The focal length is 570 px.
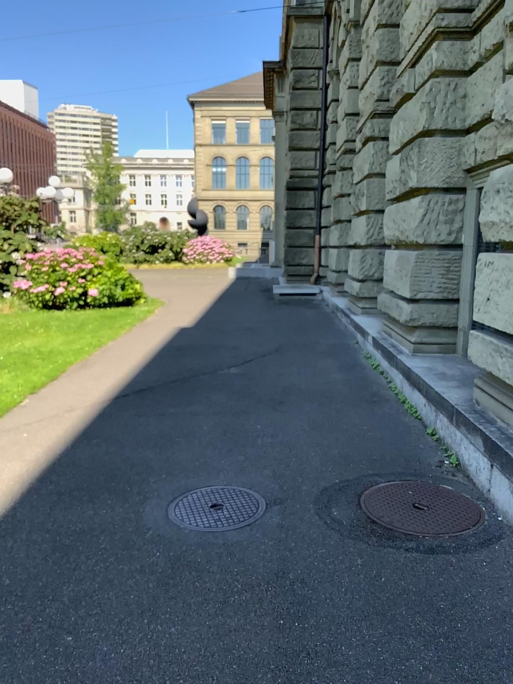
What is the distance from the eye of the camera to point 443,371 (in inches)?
178

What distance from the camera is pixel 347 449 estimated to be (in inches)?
155

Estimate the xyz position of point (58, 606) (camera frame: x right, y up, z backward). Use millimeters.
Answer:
(-797, -1103, -2326)

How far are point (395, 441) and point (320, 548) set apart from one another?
1553mm

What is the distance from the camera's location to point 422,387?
4.46 m

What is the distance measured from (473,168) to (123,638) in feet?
14.0

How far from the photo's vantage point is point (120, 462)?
377 cm

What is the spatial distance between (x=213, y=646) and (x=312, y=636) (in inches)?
14.5

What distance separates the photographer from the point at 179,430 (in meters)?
4.34

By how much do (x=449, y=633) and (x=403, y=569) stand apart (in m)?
0.40

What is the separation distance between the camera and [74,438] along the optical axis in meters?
4.20

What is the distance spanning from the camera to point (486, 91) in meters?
4.53

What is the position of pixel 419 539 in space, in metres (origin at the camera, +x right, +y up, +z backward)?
(0.79, -0.99, -2.78)

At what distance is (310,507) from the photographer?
3.12 meters

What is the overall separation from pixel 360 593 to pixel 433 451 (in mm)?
1717

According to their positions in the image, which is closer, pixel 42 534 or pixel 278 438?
pixel 42 534

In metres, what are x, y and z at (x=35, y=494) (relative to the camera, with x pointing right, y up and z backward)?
(-1.28, -0.93, -3.33)

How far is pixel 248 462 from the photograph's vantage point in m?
3.76

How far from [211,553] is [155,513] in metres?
0.52
